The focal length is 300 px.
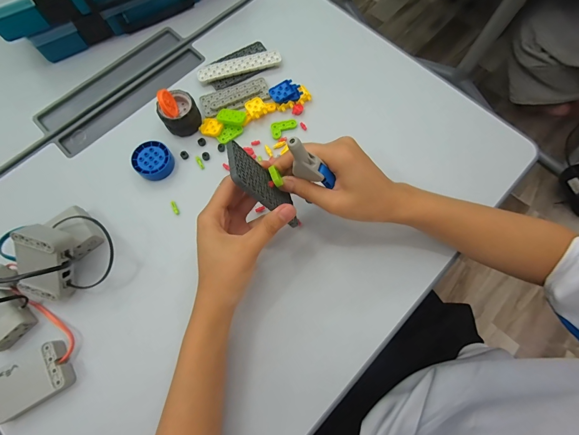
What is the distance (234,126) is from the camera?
41.1 cm

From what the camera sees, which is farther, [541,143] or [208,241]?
[541,143]

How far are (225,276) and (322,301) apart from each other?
0.448ft

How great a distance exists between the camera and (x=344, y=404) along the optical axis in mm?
502

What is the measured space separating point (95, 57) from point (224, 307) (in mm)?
453

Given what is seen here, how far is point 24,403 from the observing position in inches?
11.74

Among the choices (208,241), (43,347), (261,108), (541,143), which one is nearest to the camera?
(208,241)

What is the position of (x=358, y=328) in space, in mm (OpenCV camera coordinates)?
(82, 131, 349)

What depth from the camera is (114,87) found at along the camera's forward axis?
0.452 meters

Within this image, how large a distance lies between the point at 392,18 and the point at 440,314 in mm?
1352

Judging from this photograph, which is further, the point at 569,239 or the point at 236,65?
the point at 236,65

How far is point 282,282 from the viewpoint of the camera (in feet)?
1.169

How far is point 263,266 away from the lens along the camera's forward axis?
356mm

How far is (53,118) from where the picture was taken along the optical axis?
1.394 ft

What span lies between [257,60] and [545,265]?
17.71 inches

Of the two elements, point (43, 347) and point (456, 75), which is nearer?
point (43, 347)

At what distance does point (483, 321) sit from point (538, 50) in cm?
83.2

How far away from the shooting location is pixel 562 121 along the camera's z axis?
107.4 cm

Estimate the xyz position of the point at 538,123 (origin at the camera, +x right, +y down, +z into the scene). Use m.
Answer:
(0.964, -0.365, 1.145)

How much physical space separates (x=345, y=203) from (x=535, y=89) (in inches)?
45.84

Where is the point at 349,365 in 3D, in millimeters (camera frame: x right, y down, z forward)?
(69, 171, 341)

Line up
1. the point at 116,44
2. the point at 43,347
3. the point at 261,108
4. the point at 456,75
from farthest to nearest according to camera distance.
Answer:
1. the point at 456,75
2. the point at 116,44
3. the point at 261,108
4. the point at 43,347

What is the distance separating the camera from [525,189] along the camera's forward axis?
42.46 inches
